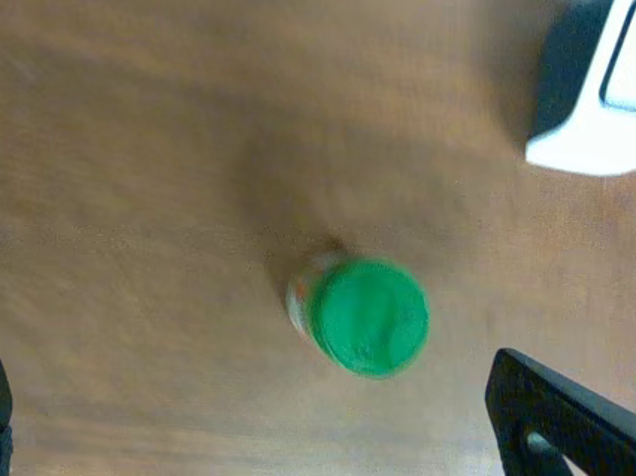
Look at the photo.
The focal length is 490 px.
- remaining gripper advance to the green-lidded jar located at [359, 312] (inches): 5.8
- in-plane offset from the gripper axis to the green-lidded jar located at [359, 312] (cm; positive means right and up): (6.1, -10.0)
